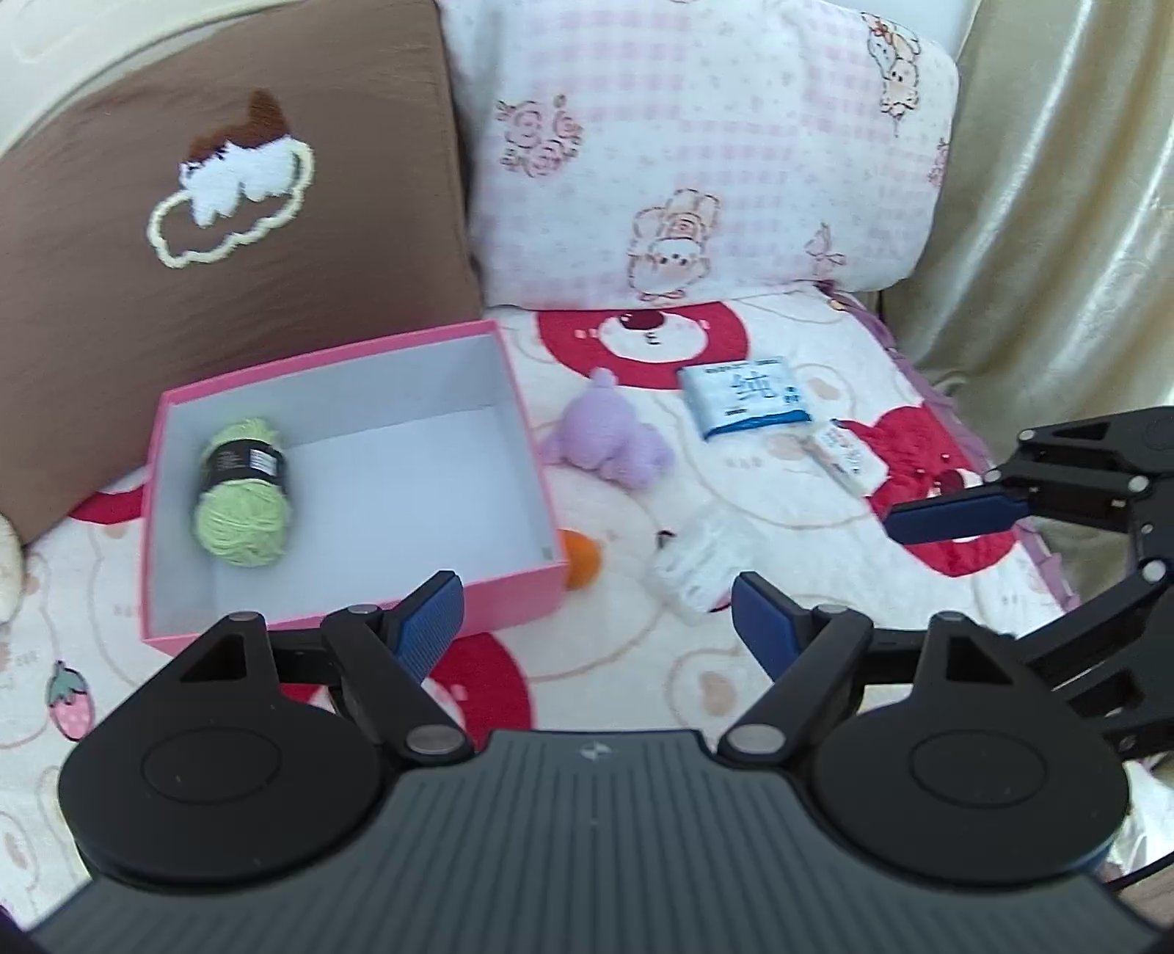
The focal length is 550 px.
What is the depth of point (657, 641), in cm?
39.1
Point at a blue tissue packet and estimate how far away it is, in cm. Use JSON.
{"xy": [731, 395], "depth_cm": 50.6}
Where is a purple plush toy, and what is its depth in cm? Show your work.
Position in the image: (601, 435)
Edge pixels: (566, 408), (661, 474)
Size in the image = √((661 − 566)² + (474 − 408)²) = 116 px
Physical size ≈ 9.7 cm
Distance = focal length × physical size ÷ size in the image = 550 × 9.7 ÷ 116 = 46.0 cm
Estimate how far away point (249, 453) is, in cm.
36.3
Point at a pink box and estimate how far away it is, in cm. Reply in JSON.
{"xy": [405, 435], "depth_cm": 46.3}
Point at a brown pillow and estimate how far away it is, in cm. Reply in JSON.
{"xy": [258, 197], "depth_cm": 32.8}
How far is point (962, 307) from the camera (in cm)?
75.4
